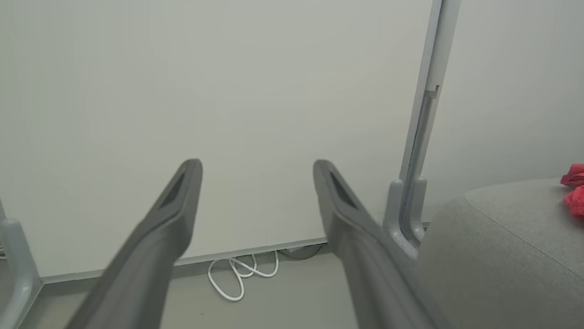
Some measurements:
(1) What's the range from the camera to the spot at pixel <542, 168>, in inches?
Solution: 40.4
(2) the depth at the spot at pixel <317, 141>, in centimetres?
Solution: 72.7
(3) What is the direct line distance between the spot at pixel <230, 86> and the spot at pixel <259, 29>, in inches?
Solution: 5.1
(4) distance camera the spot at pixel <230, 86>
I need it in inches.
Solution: 23.9
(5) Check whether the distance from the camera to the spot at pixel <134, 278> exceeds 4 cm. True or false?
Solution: true
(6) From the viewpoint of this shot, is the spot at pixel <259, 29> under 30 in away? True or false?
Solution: true
